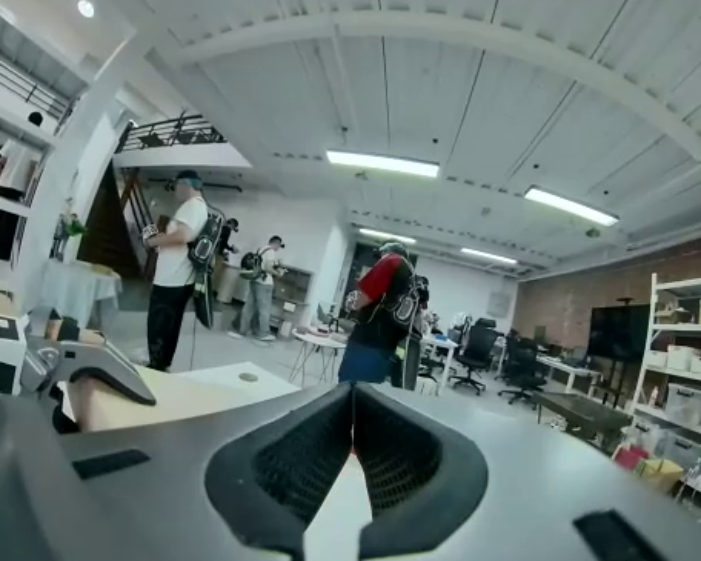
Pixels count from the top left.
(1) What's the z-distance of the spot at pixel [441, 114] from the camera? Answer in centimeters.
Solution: 194.8 centimeters
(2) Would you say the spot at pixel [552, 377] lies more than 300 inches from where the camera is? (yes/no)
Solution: No
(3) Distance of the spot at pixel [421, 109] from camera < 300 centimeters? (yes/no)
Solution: Yes
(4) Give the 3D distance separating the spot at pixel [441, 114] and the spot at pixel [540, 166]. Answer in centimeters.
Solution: 140.2 centimeters
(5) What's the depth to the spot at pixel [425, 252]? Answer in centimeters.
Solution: 538.4 centimeters
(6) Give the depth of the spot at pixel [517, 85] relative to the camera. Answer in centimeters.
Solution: 130.6 centimeters
